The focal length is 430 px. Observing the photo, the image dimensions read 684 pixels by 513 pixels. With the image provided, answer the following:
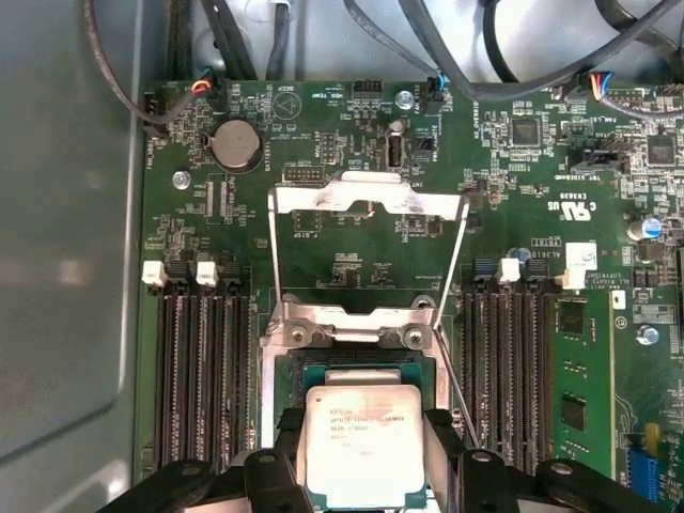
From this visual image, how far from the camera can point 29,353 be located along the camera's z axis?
11.8 cm

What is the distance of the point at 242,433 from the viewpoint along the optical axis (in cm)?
17.1

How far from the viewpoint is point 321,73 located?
19.7 cm

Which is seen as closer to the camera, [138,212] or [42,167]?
[42,167]

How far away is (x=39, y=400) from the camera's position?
122 mm

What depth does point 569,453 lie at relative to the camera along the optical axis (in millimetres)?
156

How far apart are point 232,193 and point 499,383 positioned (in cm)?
13.5

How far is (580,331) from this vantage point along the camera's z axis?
0.497 ft

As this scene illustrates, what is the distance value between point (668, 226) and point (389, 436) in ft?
0.481

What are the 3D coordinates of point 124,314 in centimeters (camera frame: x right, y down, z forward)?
(-8.6, 2.1, 16.8)

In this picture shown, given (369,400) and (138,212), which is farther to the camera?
(138,212)

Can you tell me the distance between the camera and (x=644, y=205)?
0.584 feet

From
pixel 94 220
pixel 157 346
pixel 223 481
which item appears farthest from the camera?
pixel 157 346

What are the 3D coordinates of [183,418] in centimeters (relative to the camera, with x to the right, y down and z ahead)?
(-6.3, 6.4, 17.1)

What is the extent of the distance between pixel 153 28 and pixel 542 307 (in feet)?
0.670

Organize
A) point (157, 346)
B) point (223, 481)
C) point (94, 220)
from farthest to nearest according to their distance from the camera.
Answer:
1. point (157, 346)
2. point (94, 220)
3. point (223, 481)

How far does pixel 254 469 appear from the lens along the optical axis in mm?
103

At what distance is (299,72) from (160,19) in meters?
0.067

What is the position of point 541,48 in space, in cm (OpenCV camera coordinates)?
(9.4, -9.9, 19.6)

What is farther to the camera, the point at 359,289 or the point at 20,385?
the point at 359,289

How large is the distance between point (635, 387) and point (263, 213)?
0.557ft

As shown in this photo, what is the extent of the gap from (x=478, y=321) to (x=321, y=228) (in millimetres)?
75

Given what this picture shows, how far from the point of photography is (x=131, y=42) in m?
0.172
